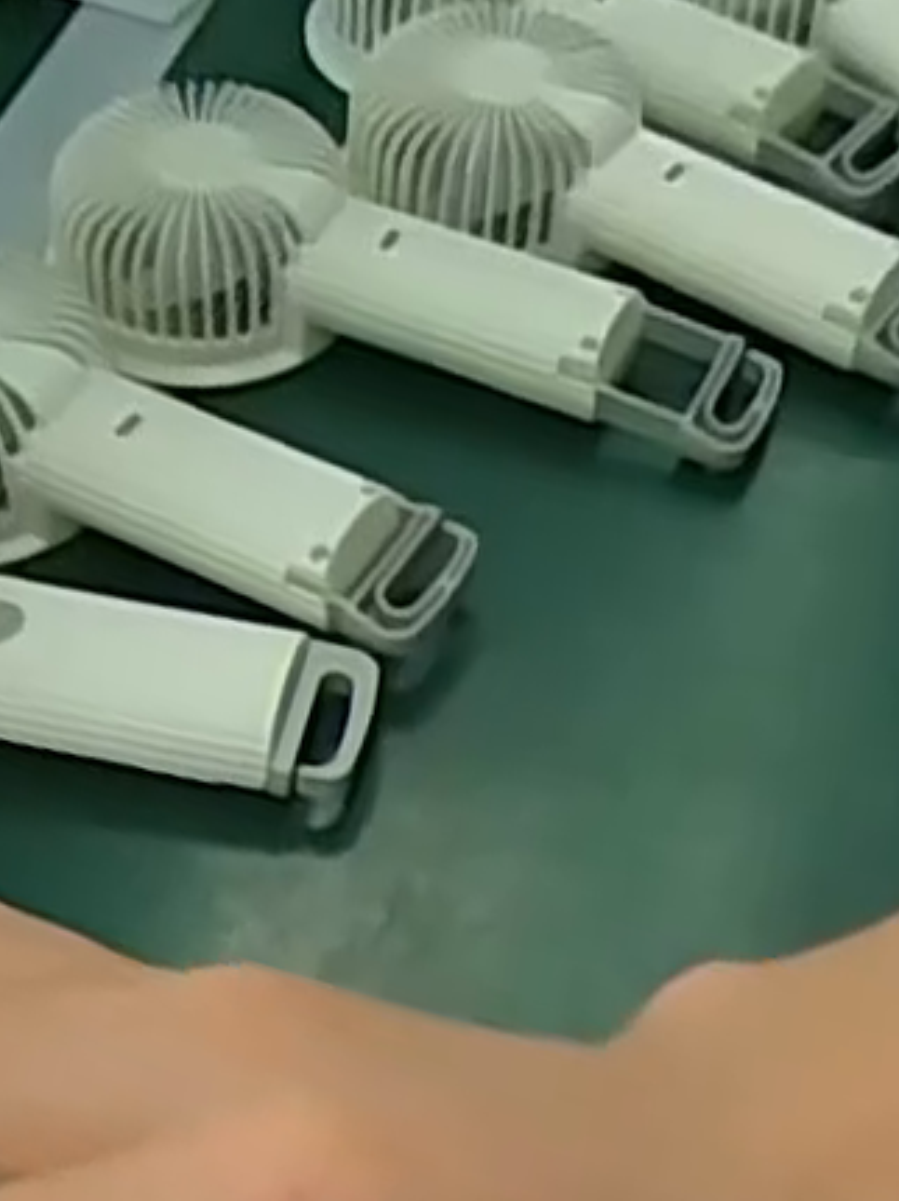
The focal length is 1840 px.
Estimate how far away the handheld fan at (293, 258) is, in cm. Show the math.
Edges: (50, 253), (780, 365)
Real span: about 19.7 cm
Apparent span = sqrt((780 - 50)^2 + (365 - 253)^2) = 739 px
Depth = focal length * real span / apparent span = 1840 * 19.7 / 739 = 49.1 cm
